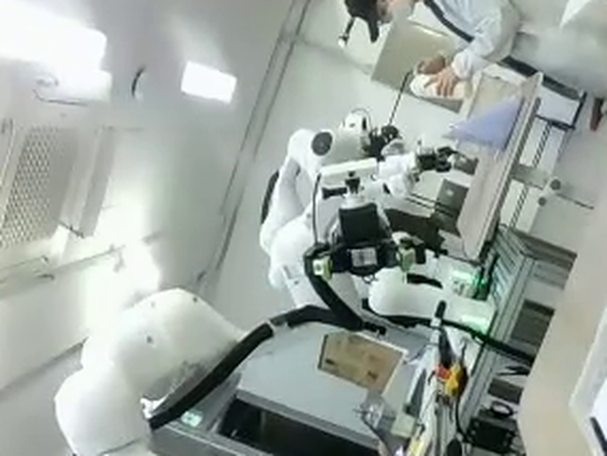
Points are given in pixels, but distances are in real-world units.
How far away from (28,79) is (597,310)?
8.195ft

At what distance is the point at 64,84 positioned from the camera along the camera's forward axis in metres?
3.048

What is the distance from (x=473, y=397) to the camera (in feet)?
7.384

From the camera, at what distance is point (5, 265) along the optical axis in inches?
120.10

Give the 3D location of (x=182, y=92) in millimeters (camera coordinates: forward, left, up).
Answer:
(4539, 735, 809)

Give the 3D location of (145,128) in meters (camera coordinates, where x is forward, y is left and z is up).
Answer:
(4.163, 0.872, 0.545)

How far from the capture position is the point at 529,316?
259.0 cm

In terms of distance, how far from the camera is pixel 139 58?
3.747 meters

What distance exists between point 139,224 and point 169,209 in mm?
481

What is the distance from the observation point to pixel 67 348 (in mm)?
3964

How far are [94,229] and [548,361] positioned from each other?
3131 mm

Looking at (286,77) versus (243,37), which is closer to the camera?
(243,37)

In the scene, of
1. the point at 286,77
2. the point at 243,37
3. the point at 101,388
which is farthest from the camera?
the point at 286,77

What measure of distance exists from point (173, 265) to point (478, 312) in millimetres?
3463

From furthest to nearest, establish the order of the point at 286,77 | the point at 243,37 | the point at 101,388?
the point at 286,77 → the point at 243,37 → the point at 101,388

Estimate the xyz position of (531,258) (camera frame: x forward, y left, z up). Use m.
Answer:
(2.298, -0.701, -0.093)

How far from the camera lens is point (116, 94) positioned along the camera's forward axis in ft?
11.916

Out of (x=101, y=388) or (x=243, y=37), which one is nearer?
(x=101, y=388)

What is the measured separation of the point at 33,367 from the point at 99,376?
2.905 metres

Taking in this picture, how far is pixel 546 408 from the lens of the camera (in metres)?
0.890

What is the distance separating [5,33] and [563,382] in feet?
7.555

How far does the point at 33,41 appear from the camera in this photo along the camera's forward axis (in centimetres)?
269.0
